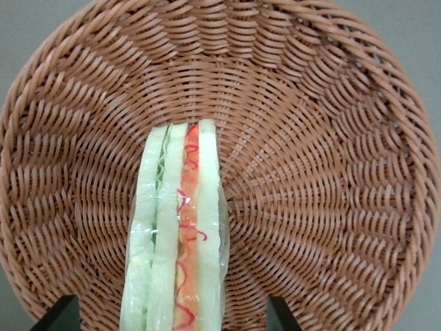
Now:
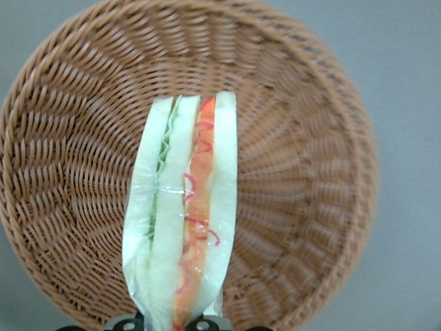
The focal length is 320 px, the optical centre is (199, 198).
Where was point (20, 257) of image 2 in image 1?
[8, 271]
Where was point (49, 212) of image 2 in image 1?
[48, 220]
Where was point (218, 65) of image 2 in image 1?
[259, 69]
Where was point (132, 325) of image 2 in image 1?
on the gripper
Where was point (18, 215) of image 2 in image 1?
[11, 220]
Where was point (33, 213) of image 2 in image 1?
[29, 219]
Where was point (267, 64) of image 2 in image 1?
[318, 72]
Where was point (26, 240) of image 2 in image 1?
[17, 251]
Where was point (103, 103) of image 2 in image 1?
[124, 100]
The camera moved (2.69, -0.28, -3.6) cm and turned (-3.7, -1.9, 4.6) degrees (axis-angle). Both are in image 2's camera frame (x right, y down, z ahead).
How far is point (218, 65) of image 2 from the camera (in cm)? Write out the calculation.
Match in image 1: (259, 69)
Lens distortion: small
Without the rotation = (259, 69) rotated by (3.7, 1.9, -4.6) degrees = (260, 38)
Disparity in x = 260 - 218 = 42 px
Pixels from centre = 260 - 199 = 61 px
Depth = (focal length × move right - pixels from centre × move ahead) / disparity = (320 × 2.69 - 61 × (-3.6)) / 42 = (860.8 - (-219.6)) / 42 = 1080.4 / 42 = 25.7 cm
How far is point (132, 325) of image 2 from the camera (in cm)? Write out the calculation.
Match in image 1: it moves with the camera, so can't triangulate
Depth by eye ≈ 11.8 cm
